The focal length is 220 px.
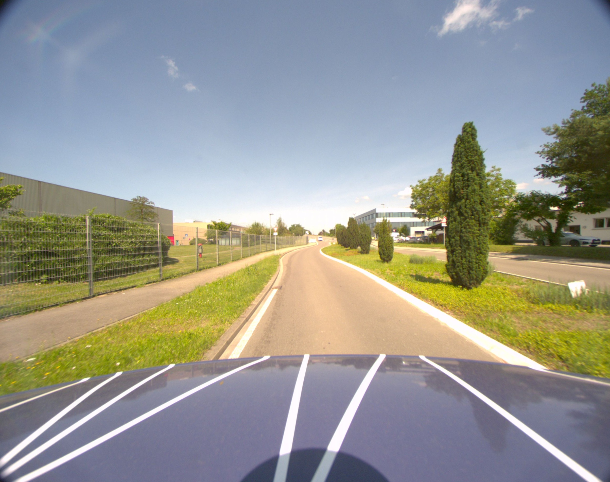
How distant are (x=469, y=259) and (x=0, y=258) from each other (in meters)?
11.7

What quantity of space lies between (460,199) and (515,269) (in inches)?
325

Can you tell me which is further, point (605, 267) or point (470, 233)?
point (605, 267)

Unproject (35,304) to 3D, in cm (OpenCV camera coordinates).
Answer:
(-640, 150, 538)

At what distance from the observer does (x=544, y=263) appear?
1147 cm

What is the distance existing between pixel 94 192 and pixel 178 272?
2201 inches

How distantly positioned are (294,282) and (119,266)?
6301mm

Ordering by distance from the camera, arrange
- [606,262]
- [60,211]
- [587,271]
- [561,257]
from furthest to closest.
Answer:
[60,211] → [561,257] → [606,262] → [587,271]

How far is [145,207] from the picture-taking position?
55922 mm

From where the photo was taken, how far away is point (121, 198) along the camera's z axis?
55.8 meters

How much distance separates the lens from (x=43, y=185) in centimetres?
3917

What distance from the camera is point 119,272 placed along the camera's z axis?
806cm

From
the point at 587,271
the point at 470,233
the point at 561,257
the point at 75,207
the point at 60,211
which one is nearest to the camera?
the point at 470,233

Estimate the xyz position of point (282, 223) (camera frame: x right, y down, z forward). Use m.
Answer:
(-6.77, -5.22, 68.64)

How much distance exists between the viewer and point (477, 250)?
5.33m

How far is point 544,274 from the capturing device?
8886mm

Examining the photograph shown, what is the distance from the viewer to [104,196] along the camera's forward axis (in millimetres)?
51085

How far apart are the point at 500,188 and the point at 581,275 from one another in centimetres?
2417

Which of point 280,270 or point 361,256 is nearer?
point 280,270

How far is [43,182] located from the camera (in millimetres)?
39214

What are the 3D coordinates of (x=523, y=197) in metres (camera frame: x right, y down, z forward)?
(20.27, -3.96, 20.60)

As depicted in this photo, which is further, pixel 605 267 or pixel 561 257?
pixel 561 257

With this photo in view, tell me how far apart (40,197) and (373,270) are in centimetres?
5645
